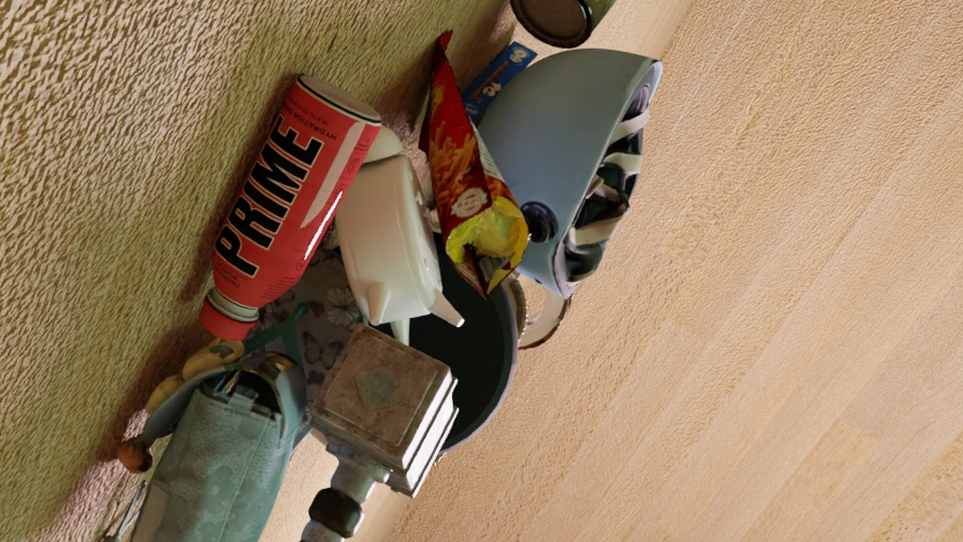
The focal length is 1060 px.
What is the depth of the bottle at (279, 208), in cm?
68.5
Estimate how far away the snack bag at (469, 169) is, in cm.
88.3
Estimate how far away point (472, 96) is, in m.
1.104
